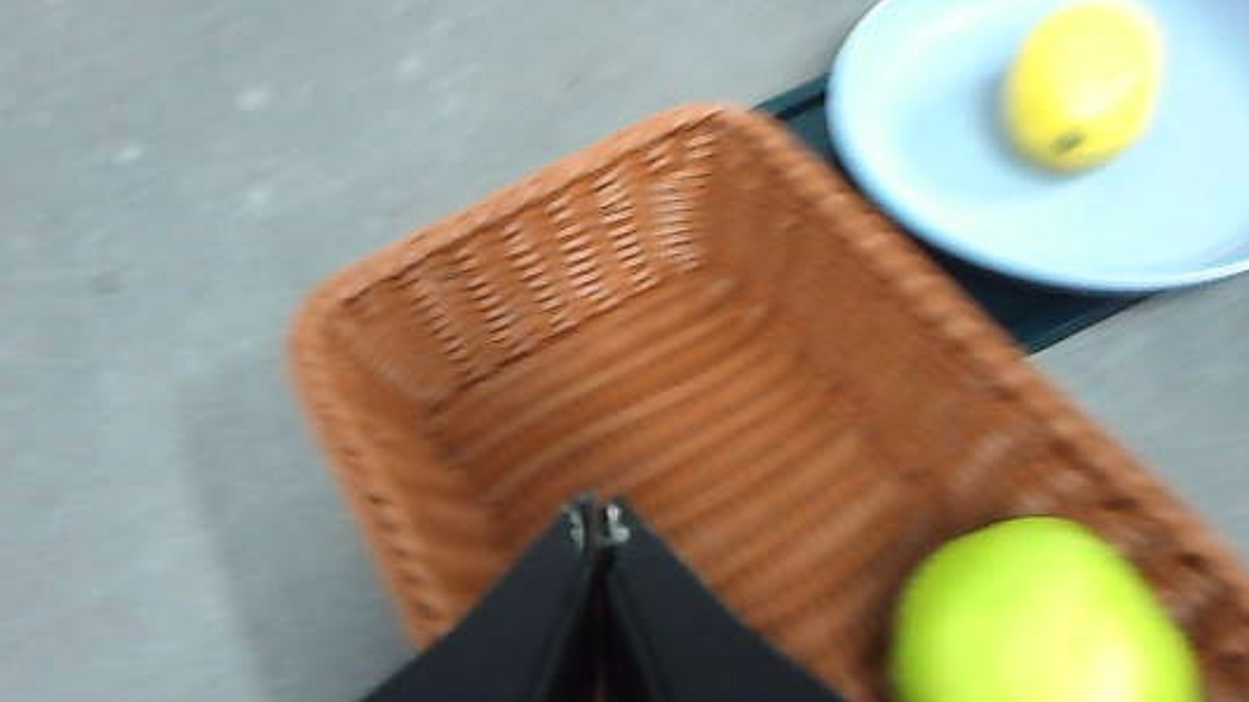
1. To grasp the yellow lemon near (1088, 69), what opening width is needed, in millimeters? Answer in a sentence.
Width-wise, the yellow lemon near (1088, 69) comes in at 55 mm.
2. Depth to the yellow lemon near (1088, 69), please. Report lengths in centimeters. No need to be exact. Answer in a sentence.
The yellow lemon near (1088, 69) lies at roughly 40 cm from the camera.
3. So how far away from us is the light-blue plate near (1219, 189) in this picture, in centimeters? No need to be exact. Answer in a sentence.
The light-blue plate near (1219, 189) appears at a camera distance of 42 cm.
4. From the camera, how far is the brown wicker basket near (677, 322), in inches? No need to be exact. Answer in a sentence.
The brown wicker basket near (677, 322) sits 17 in from the camera.
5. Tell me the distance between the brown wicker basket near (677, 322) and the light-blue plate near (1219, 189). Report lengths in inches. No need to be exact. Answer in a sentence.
The real-world distance between the brown wicker basket near (677, 322) and the light-blue plate near (1219, 189) is approximately 9 in.
